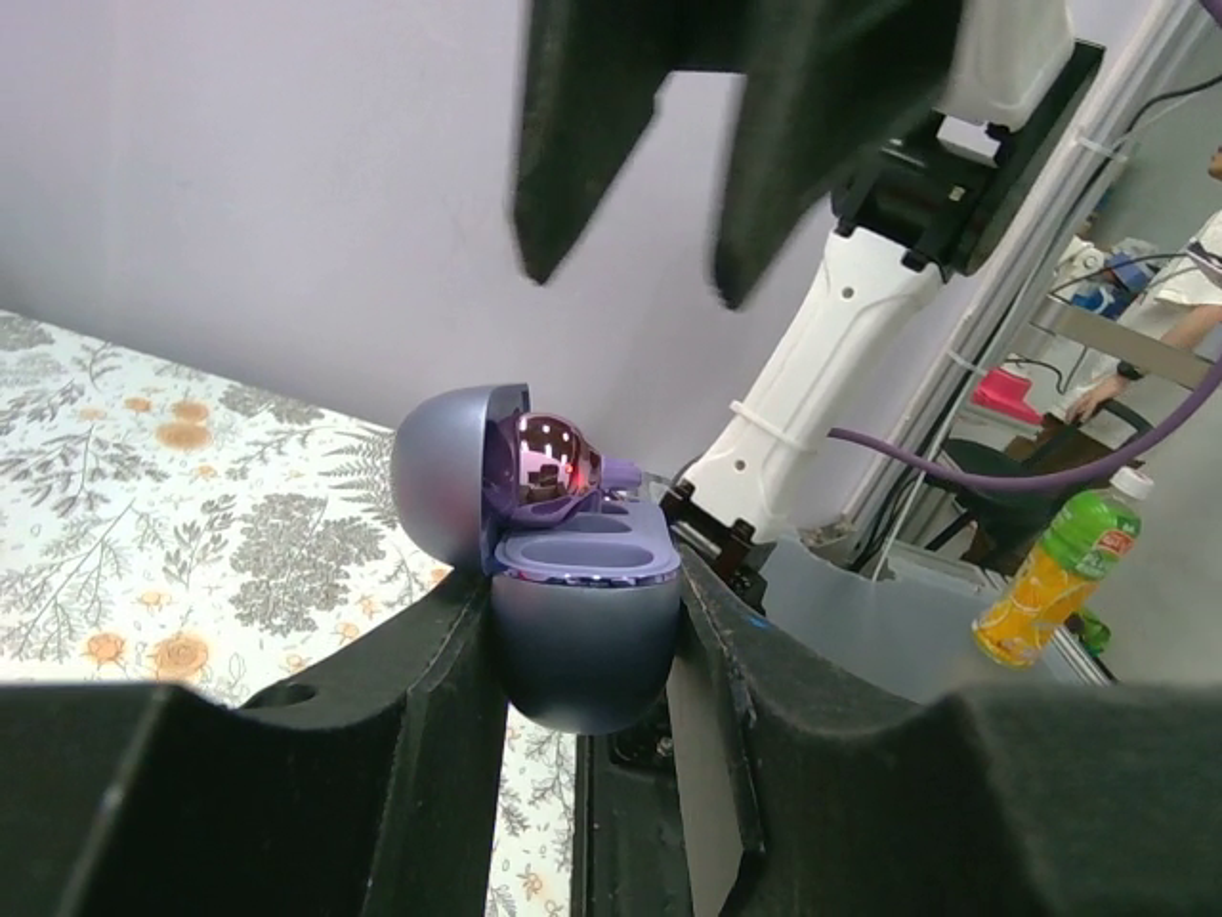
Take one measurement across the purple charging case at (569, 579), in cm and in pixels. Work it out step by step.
Real span ≈ 5.3 cm
Edges: (452, 391), (648, 706)
Span in pixels = √((648 − 452)² + (706 − 391)²) = 371 px
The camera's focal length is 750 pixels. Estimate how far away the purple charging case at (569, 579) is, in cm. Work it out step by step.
Distance from the camera = focal length × real span / span in pixels = 750 × 5.3 / 371 = 10.7 cm
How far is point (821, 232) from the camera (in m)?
0.69
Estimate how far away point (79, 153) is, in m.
0.65
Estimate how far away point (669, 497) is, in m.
0.48
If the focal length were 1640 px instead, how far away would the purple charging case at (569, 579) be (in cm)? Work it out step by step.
Distance from the camera = focal length × real span / span in pixels = 1640 × 5.3 / 371 = 23.4 cm
